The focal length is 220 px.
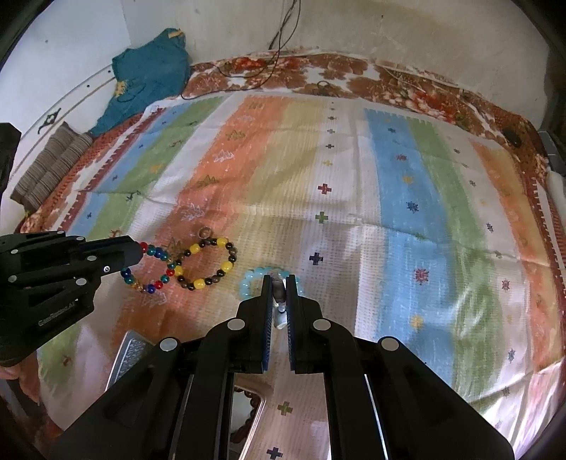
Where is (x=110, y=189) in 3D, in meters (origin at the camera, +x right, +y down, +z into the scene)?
(-0.374, -0.091, 0.358)

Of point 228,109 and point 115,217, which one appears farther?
point 228,109

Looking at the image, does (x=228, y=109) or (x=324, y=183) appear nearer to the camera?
(x=324, y=183)

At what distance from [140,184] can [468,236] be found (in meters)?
0.587

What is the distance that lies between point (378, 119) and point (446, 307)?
43.9 centimetres

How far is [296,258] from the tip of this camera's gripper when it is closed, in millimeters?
129

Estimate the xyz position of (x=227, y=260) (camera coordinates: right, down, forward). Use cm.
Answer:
(-6.9, 3.6, 26.5)

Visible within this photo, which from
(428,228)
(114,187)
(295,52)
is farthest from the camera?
(295,52)

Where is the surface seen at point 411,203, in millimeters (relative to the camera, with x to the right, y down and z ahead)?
(199, -44, 293)

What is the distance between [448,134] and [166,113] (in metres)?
0.834

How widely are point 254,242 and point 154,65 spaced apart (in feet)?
3.106

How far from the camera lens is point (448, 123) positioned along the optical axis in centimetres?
45.1

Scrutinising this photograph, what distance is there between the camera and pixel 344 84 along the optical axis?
1.780 ft

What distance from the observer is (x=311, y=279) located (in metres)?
0.242

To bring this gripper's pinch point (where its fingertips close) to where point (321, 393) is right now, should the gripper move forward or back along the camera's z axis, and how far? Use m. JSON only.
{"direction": "forward", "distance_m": 0.035}

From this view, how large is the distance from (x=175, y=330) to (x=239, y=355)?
0.198m

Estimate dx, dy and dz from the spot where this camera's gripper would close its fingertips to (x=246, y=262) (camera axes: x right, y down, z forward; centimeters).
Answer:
(-4.4, 0.1, 13.1)

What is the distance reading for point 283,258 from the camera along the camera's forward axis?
259 mm

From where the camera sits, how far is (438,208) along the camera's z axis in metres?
0.286

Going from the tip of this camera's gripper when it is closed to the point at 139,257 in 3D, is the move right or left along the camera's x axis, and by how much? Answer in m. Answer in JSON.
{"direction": "left", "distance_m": 0.112}

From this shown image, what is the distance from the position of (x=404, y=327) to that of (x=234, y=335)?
0.698ft

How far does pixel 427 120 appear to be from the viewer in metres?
0.451

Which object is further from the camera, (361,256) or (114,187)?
(114,187)

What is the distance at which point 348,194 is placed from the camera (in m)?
0.304

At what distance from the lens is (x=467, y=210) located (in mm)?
282

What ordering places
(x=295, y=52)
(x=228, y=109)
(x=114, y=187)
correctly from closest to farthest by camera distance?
(x=114, y=187) < (x=228, y=109) < (x=295, y=52)

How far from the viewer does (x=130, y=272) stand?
0.148m
